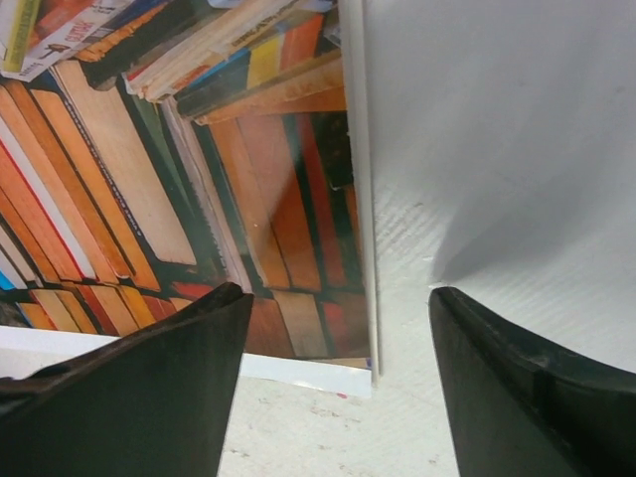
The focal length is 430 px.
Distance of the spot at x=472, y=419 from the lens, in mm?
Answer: 99
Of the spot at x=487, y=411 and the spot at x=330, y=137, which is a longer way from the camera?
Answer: spot at x=330, y=137
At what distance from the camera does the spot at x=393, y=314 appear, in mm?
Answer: 167
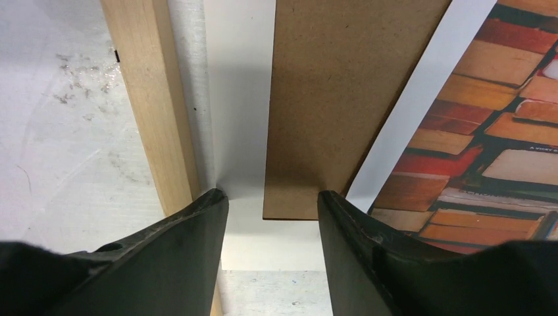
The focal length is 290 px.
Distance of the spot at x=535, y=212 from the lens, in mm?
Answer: 169
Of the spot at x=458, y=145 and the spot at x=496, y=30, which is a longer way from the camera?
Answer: spot at x=458, y=145
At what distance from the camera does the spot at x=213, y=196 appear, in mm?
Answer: 126
